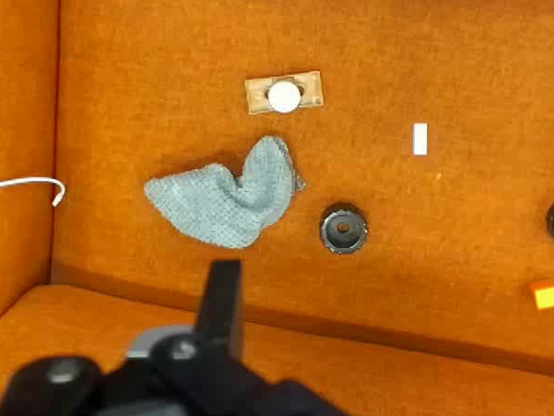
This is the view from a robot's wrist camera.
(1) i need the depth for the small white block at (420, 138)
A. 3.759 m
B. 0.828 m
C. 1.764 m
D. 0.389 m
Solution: B. 0.828 m
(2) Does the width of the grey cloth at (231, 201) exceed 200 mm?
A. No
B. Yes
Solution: A. No
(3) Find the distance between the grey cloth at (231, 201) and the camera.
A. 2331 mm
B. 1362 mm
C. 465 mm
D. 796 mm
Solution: D. 796 mm
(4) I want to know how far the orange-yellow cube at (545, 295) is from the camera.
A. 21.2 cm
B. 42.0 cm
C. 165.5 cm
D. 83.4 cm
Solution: D. 83.4 cm
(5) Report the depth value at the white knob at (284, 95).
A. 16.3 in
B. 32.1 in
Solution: B. 32.1 in
